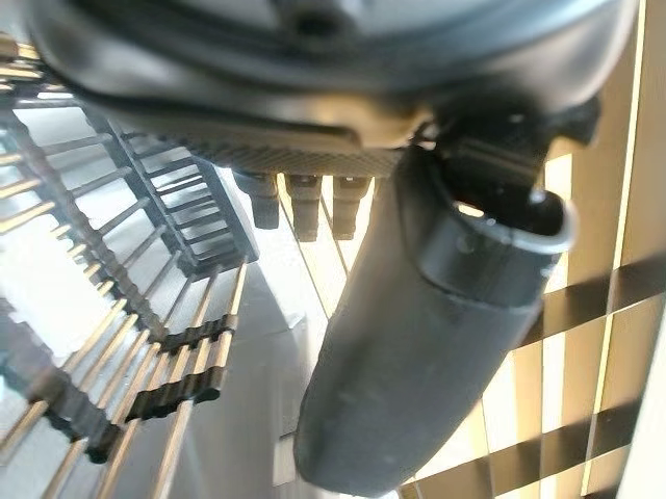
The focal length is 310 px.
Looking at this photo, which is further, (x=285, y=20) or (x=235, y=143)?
(x=235, y=143)

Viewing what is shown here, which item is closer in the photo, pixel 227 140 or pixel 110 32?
pixel 110 32

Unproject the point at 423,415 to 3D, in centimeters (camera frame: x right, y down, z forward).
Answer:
(1.5, 3.1, 6.6)

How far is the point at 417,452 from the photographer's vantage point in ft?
0.238

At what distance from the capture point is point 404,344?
0.058 m

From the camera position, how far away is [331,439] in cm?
7.5

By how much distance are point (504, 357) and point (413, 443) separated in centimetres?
2.9

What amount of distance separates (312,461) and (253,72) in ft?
0.284

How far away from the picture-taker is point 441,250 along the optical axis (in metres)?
0.050

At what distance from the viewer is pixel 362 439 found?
2.84 inches

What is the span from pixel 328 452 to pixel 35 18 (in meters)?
0.098

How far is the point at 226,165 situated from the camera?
7.9cm

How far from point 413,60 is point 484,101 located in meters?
0.014

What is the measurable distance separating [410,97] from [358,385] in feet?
0.177

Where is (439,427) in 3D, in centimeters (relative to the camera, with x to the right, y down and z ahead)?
(1.9, 3.5, 6.8)

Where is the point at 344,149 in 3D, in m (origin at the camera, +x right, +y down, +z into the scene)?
(-0.001, -0.023, 0.064)

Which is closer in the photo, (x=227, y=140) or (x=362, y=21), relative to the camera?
(x=362, y=21)

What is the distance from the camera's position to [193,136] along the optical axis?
6.3 centimetres

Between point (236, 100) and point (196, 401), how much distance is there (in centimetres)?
19.4

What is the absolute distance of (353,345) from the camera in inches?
2.48

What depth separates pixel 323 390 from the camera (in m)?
0.073
